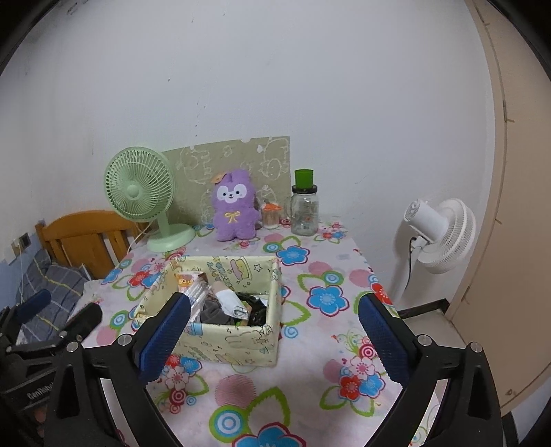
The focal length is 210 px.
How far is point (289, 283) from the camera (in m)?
0.43
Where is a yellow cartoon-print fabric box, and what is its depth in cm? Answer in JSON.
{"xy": [237, 340], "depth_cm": 22.7}
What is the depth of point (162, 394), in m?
0.21
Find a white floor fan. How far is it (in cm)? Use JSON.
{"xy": [437, 233], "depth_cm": 56.4}
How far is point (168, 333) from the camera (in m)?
0.08
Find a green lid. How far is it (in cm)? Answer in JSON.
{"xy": [304, 179], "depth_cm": 55.0}
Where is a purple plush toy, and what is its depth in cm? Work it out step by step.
Pixel: (235, 209)
Edge pixels: (213, 206), (254, 203)
Size in the image = √((254 − 213)² + (206 − 203)²) = 41 px
Physical size ≈ 12.3 cm
Depth = focal length × physical size ÷ size in the image = 210 × 12.3 ÷ 41 = 63.0 cm
